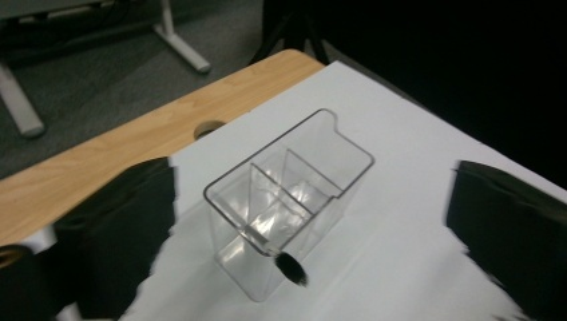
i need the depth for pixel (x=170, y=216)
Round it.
8 centimeters
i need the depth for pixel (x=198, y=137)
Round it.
38 centimeters
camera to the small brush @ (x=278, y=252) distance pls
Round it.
16 centimeters
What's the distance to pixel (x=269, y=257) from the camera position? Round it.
16 centimeters
